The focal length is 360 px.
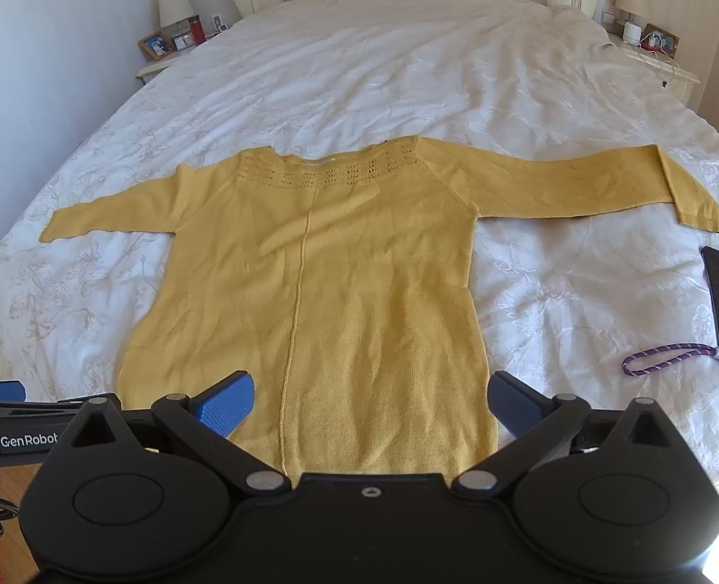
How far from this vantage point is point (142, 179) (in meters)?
0.575

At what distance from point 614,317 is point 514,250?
144 mm

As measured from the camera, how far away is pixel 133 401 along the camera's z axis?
0.323 metres

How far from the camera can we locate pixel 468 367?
0.314m

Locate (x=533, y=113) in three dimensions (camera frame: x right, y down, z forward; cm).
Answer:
(32.0, -33.2, 55.0)

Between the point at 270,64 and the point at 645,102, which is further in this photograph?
the point at 270,64

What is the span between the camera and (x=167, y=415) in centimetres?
7.7

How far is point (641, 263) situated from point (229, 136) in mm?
689

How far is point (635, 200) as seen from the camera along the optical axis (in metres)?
0.336

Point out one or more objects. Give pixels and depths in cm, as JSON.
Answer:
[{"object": "white floral bedspread", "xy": [393, 72], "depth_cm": 70.0}]

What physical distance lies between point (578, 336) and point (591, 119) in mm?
478

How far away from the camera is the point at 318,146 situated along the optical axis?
548mm

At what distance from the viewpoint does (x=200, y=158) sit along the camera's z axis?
58.0 cm

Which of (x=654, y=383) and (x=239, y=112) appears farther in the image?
(x=239, y=112)

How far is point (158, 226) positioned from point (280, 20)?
1149mm

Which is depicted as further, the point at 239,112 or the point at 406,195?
the point at 239,112

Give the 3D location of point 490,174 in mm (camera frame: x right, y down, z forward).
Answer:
(183, -165, 461)

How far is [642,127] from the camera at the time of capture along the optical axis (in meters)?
0.496
